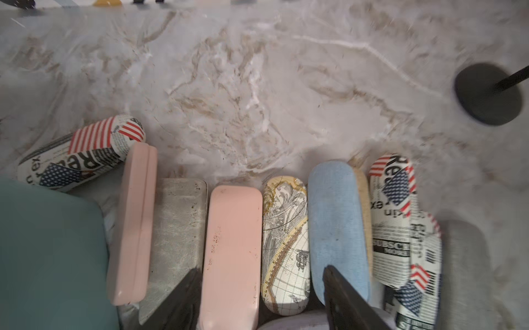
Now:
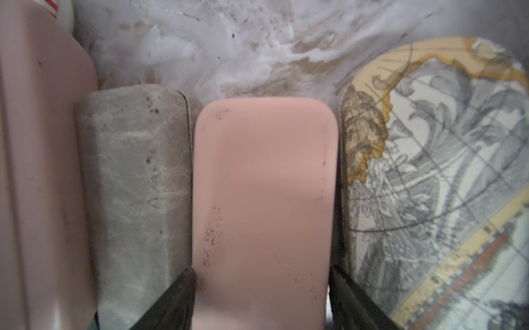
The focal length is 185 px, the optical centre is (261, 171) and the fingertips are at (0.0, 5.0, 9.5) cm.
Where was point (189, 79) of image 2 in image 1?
[201, 173]
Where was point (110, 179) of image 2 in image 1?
[168, 215]
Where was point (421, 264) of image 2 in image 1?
[280, 239]
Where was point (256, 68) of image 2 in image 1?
[232, 172]
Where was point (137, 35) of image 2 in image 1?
[176, 151]
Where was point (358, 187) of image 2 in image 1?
[266, 215]
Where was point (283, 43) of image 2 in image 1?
[243, 164]
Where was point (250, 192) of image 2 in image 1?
[232, 220]
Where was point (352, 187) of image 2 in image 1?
[264, 215]
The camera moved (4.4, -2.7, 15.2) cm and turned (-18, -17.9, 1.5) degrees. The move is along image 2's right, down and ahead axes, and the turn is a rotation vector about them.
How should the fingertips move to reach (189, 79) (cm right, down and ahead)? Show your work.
Match in image 1: (201, 173)
Lens distortion: small
Without the rotation = (201, 173) rotated by (18, 17.9, -1.5) degrees = (259, 115)
Shift in x = 259 - 189 = 70 px
Pixels from centre = 259 - 261 = -2 px
Depth = (focal length · move right - pixels from centre · move ahead) / shift = (185 · 4.4 - (-2) · 15.2) / 70 = (814 - (-30.4)) / 70 = 844.4 / 70 = 12.1 cm
Right of the camera ≈ -4.7 cm
Down from the camera ≈ -5.6 cm
From the fingertips = (right, down, depth) - fingertips = (-4.7, -5.6, 12.1) - (0.0, 5.0, 9.5) = (-4.7, -10.6, 2.6) cm
Would the fingertips close on that exact spot? no
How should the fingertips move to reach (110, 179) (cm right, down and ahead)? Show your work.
Match in image 1: (168, 215)
Lens distortion: small
Without the rotation = (168, 215) rotated by (18, 17.9, -1.5) degrees = (234, 156)
Shift in x = 234 - 110 = 124 px
Pixels from centre = 234 - 261 = -27 px
Depth = (focal length · move right - pixels from centre · move ahead) / shift = (185 · 4.4 - (-27) · 15.2) / 124 = (814 - (-410.4)) / 124 = 1224.4 / 124 = 9.9 cm
Right of the camera = (x - centre x) · depth / focal length = (110 - 261) · 9.9 / 185 = -8.1 cm
Down from the camera = (y - centre y) · depth / focal length = (179 - 171) · 9.9 / 185 = 0.4 cm
From the fingertips = (right, down, depth) - fingertips = (-8.1, 0.4, 9.9) - (0.0, 5.0, 9.5) = (-8.1, -4.6, 0.4) cm
Would the fingertips close on that exact spot? no
